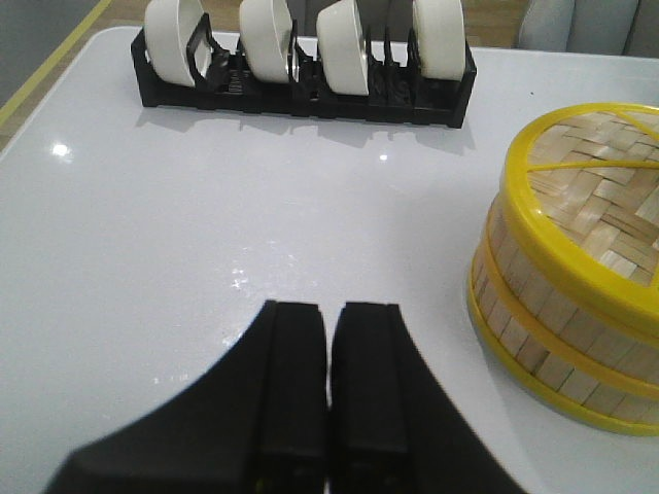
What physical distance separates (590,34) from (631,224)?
0.782 m

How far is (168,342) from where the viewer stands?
15.98 inches

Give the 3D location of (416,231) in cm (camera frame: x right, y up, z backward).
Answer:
(8.7, -0.7, -51.2)

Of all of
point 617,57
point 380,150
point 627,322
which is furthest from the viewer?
point 617,57

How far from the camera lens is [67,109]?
62.4cm

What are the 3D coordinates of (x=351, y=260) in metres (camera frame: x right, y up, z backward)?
(0.020, -0.035, -0.479)

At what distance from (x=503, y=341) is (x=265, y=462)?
359mm

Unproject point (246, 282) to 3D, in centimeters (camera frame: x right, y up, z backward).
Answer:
(-7.5, -5.2, -45.4)

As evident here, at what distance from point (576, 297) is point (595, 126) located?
149 mm

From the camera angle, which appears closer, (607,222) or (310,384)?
(310,384)

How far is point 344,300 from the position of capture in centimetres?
44.5

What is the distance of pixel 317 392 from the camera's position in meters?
0.085

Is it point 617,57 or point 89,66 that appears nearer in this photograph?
point 89,66

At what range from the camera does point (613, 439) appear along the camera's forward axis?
1.213 feet

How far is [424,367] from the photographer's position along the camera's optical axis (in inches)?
3.65

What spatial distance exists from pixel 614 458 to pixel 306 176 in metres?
0.376

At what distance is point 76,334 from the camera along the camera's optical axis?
406mm

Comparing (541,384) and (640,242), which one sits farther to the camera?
(541,384)

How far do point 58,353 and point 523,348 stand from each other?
0.354 metres

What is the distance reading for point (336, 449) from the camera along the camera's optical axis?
3.14 inches

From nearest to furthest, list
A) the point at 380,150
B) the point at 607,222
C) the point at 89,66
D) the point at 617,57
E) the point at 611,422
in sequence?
the point at 607,222 < the point at 611,422 < the point at 380,150 < the point at 89,66 < the point at 617,57

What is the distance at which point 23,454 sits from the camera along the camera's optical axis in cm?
33.9

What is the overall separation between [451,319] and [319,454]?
0.383 m
